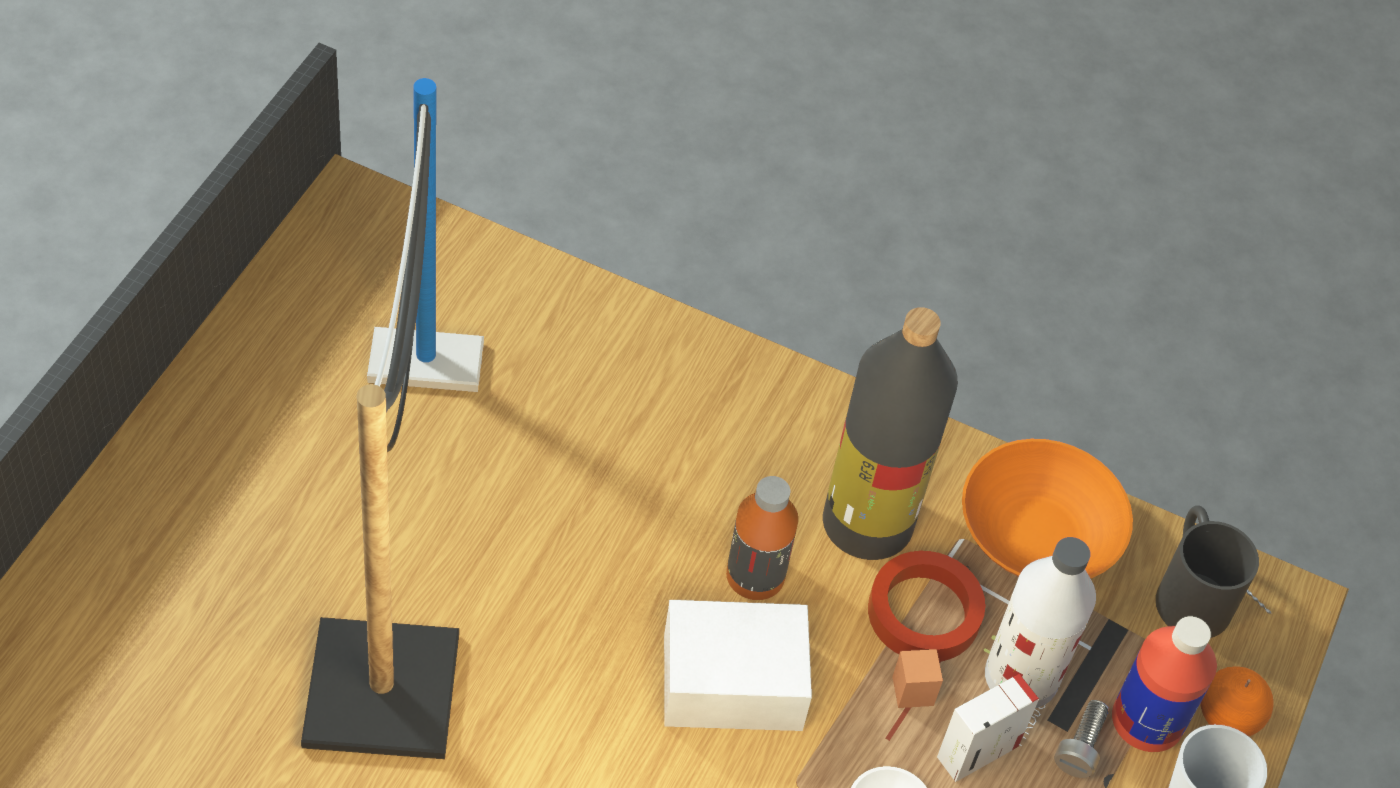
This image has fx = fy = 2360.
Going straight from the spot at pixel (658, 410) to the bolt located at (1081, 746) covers 0.5m.
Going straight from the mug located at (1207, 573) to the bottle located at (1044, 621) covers 0.3m.
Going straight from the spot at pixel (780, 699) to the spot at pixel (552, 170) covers 1.6m.
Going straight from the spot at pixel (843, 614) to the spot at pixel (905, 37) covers 1.8m.
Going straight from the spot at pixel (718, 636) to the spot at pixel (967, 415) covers 1.3m.
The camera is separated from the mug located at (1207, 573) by 2.2m.
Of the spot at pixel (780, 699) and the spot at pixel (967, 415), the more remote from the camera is the spot at pixel (967, 415).
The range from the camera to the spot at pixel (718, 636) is 2.1m.
